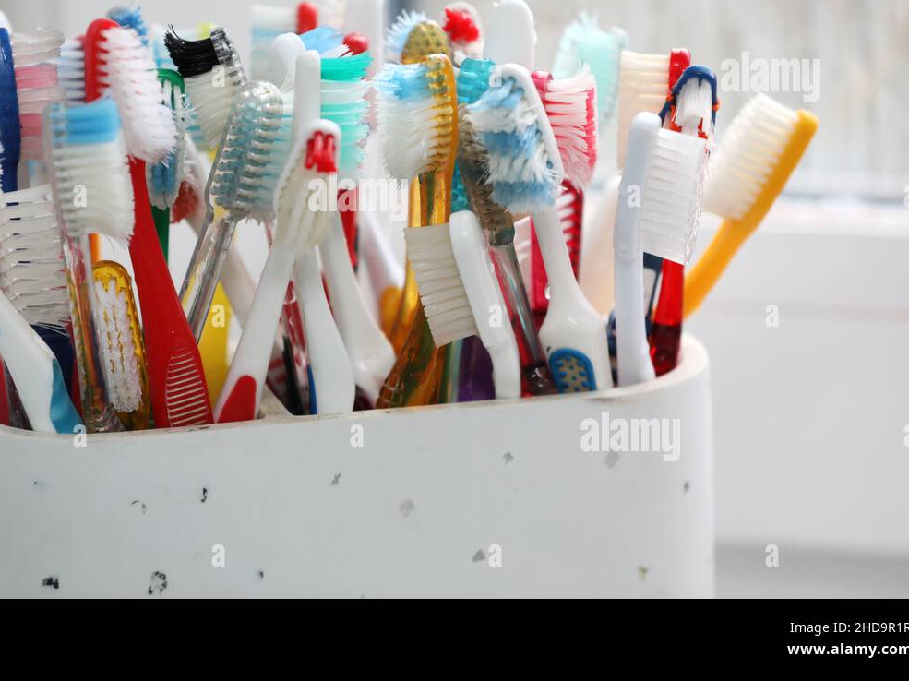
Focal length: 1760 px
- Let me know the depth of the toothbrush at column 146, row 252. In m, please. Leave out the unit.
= 0.397
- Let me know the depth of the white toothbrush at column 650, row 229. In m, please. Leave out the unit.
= 0.399
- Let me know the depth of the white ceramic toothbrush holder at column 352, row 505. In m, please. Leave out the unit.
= 0.398
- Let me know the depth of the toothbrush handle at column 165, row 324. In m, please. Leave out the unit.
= 0.398
